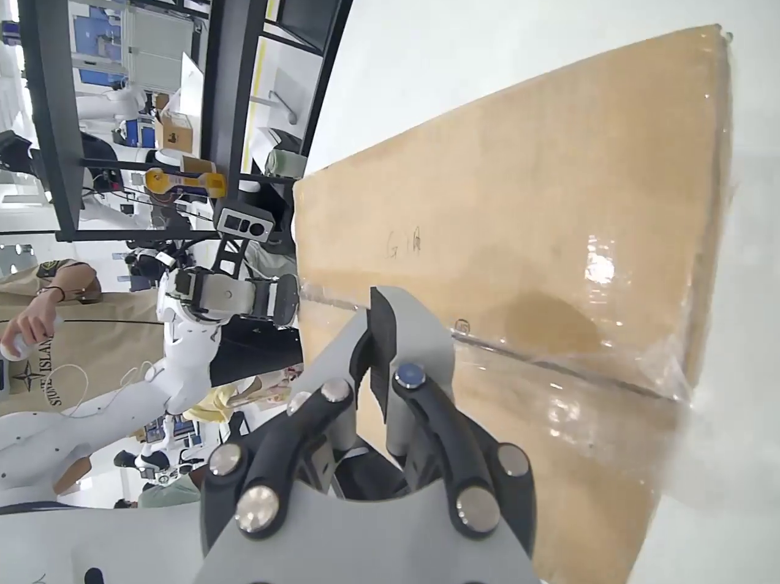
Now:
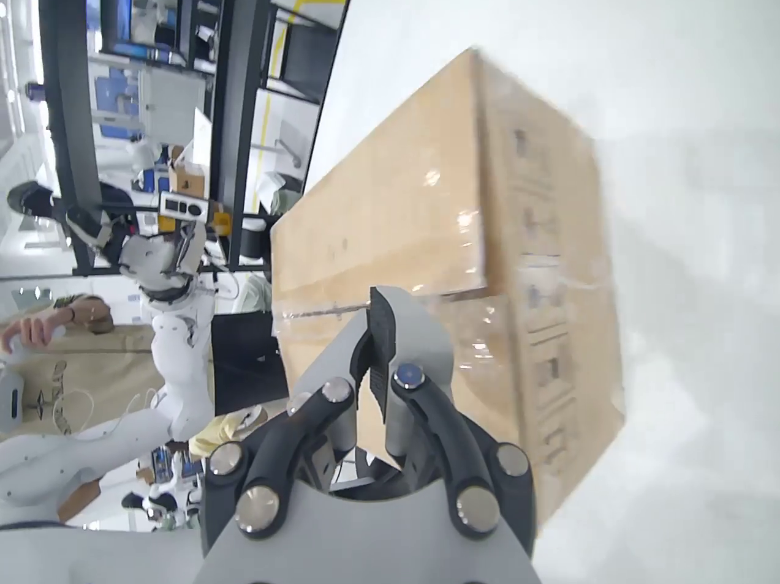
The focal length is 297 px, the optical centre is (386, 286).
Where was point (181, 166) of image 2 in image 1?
[167, 117]
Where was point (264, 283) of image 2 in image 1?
[258, 250]
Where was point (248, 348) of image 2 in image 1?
[247, 321]
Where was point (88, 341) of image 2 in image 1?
[76, 310]
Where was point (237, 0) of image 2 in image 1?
out of view
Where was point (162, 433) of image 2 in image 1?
[158, 407]
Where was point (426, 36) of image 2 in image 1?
out of view
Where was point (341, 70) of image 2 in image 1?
[359, 18]
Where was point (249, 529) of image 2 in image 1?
on the gripper
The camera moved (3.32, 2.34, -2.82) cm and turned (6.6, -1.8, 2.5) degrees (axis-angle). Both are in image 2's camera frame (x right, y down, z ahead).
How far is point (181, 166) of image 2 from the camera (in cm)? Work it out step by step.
Match in image 1: (167, 117)
Lens distortion: too large to triangulate
Estimated depth ≈ 164.7 cm
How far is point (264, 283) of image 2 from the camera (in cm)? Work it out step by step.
Match in image 1: (258, 250)
Lens distortion: small
With the camera's turn undone = (258, 250) rotated by (-6.6, 1.8, -2.5) degrees = (269, 290)
Disparity in y = 290 − 283 = 7 px, too small to triangulate
Estimated depth ≈ 151.7 cm
